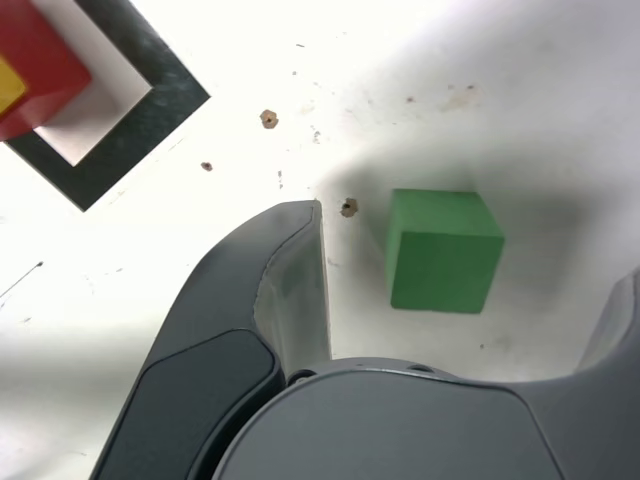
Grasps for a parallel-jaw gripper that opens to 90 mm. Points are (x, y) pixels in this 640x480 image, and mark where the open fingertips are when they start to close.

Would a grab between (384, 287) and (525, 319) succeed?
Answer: No

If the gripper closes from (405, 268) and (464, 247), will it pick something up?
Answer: No

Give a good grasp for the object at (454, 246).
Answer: [[342, 230], [521, 247]]

